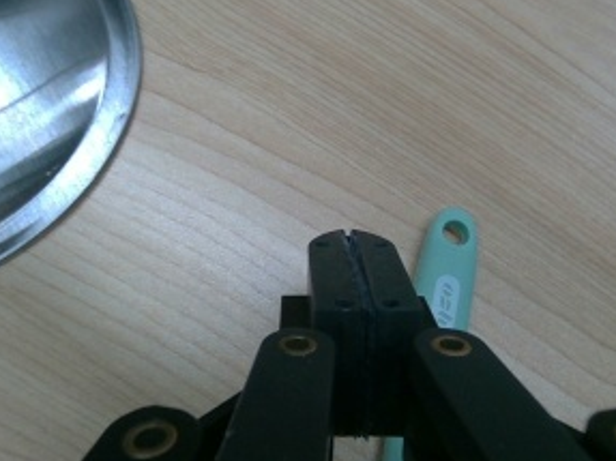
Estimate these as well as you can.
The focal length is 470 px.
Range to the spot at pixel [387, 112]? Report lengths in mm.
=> 155 mm
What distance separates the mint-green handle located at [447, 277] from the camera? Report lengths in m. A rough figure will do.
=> 0.13 m
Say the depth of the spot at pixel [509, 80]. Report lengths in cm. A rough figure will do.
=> 16 cm
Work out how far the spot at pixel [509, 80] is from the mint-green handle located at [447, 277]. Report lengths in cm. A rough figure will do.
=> 8 cm
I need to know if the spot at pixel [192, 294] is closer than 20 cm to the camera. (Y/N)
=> Y
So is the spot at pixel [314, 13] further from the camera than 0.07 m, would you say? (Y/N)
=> Y
